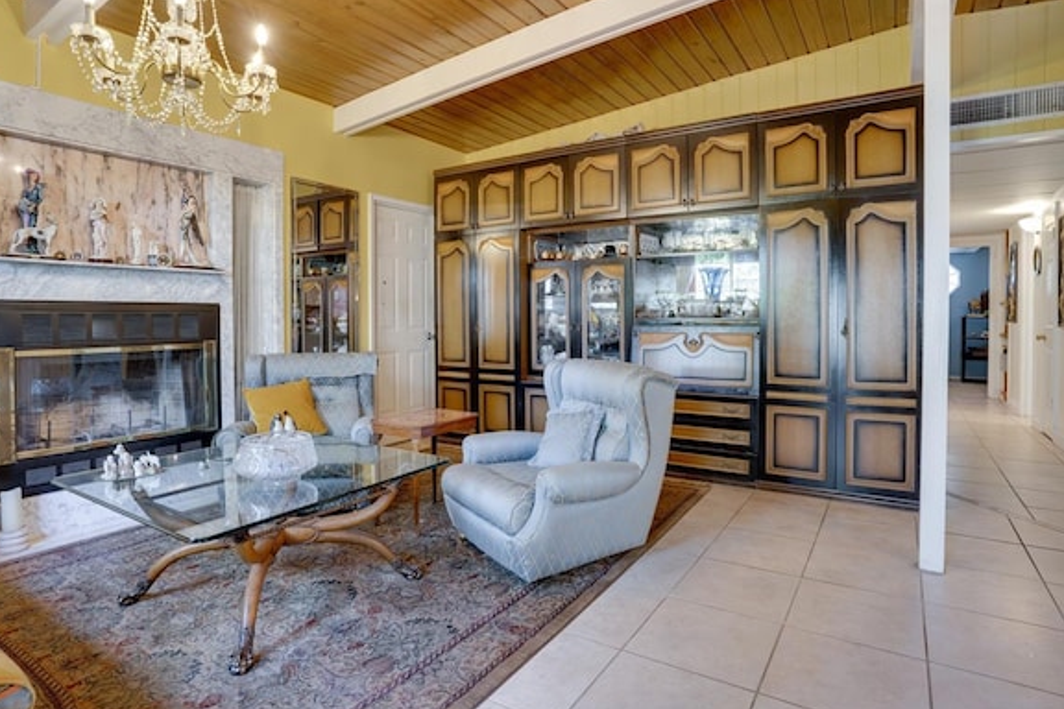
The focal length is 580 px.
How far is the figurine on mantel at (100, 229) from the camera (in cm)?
344.9
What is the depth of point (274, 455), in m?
2.646
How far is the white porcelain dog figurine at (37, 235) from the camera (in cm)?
317.0
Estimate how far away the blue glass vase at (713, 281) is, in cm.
461.3
